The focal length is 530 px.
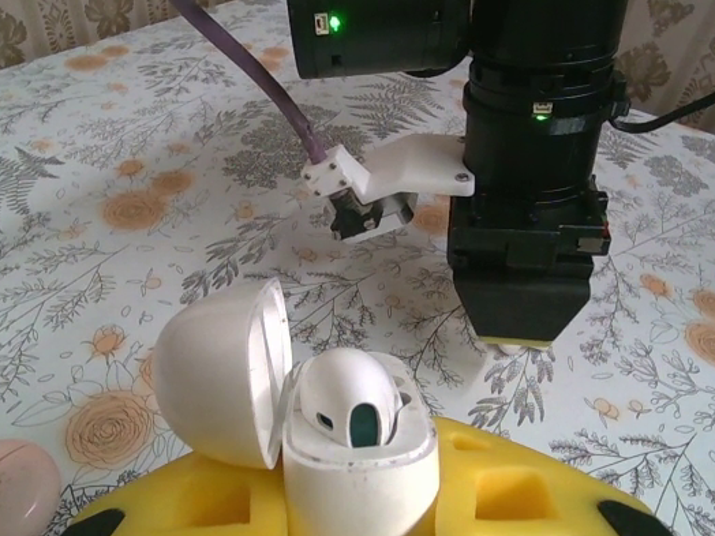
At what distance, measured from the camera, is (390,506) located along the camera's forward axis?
61 mm

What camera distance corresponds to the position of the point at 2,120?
44.2 cm

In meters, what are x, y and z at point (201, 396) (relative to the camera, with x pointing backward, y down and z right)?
(-0.061, 0.015, -0.018)

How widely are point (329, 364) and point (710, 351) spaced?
35.3 cm

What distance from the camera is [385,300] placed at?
33.8 centimetres

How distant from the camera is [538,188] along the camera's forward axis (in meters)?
0.221

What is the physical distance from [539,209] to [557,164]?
2.0 cm

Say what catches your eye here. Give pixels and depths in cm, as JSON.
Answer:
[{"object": "white charging case", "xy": [359, 490], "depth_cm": 6.0}]

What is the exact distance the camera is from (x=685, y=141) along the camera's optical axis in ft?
1.831

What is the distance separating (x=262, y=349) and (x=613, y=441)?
27.1 cm

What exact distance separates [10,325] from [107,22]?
1.512 feet

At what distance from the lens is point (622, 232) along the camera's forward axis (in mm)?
422

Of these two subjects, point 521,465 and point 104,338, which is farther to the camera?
point 104,338

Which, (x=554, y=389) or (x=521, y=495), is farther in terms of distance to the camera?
(x=554, y=389)

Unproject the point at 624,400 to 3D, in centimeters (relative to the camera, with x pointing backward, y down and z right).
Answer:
(-30.1, 7.4, 15.0)

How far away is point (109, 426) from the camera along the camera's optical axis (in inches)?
10.02

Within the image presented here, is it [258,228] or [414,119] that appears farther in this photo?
[414,119]

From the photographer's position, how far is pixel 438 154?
251mm
